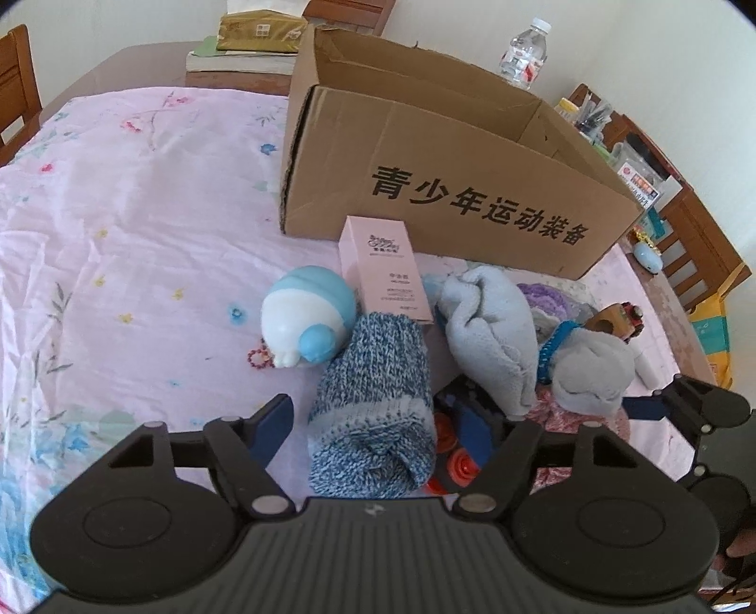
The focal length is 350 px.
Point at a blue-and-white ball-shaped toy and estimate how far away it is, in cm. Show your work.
Location: (308, 314)
Opposite edges: (261, 320), (357, 309)
Size in pixels = √((357 - 261)² + (320 - 309)²) = 97 px
Physical size ≈ 4.5 cm
Depth = focal length × physical size / size in pixels = 350 × 4.5 / 97 = 16.2 cm
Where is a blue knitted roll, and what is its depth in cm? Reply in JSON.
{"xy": [371, 431], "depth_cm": 12.2}
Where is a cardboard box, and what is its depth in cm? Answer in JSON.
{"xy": [418, 137], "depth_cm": 17.4}
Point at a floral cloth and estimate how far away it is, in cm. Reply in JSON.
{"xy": [142, 246], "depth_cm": 18.4}
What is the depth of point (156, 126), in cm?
25.1
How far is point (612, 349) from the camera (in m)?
0.16
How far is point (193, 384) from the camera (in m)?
0.15
